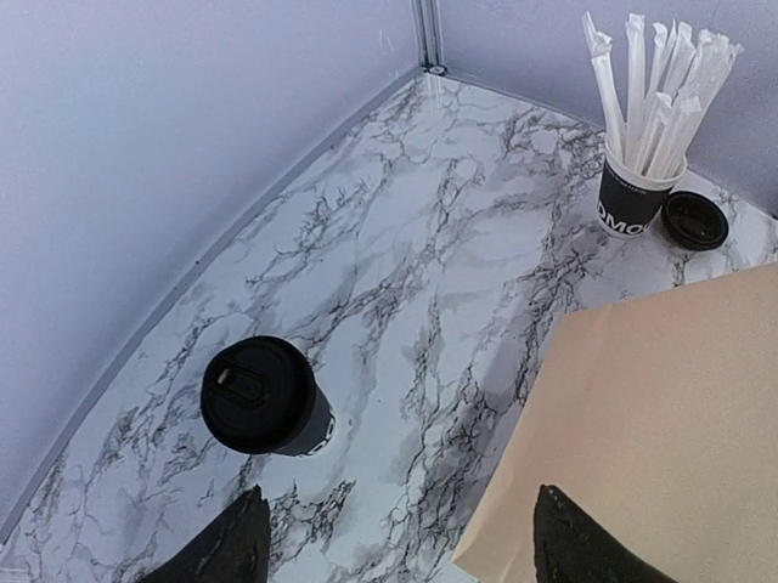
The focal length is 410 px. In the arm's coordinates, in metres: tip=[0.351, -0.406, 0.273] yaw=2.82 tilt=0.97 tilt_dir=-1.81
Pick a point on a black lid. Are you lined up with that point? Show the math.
Black lid: pixel (258, 397)
Going straight down, the gripper lands at: (441, 516)
Error right in the picture: about -0.115 m
Error up in the picture: about 0.077 m
Picture right, in the arm's axes = (cos(yaw), sin(yaw)) = (cos(2.82), sin(2.82)) = (-0.949, 0.316)
Picture up, in the arm's axes = (-sin(yaw), cos(yaw)) = (-0.316, -0.949)
Move = error right * picture right + error up * picture up = -0.115 * (-0.949, 0.316) + 0.077 * (-0.316, -0.949) = (0.085, -0.109) m
New position = tip + move = (0.351, -0.406) + (0.085, -0.109) = (0.436, -0.515) m
Length of the move = sqrt(0.085^2 + (-0.109)^2) = 0.138 m
Lined up (within 0.02 m)? 0.138 >= 0.02, so no
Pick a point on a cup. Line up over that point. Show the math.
Cup: pixel (630, 201)
Going straight down, the gripper lands at: (441, 516)
Error right in the picture: about 0.212 m
Error up in the picture: about 0.263 m
Picture right, in the arm's axes = (cos(yaw), sin(yaw)) = (cos(2.82), sin(2.82)) = (-0.949, 0.316)
Picture up, in the arm's axes = (-sin(yaw), cos(yaw)) = (-0.316, -0.949)
Move = error right * picture right + error up * picture up = 0.212 * (-0.949, 0.316) + 0.263 * (-0.316, -0.949) = (-0.284, -0.183) m
New position = tip + move = (0.351, -0.406) + (-0.284, -0.183) = (0.067, -0.589) m
Length of the move = sqrt((-0.284)^2 + (-0.183)^2) = 0.338 m
Lined up to begin with (within 0.02 m)? 0.338 >= 0.02, so no
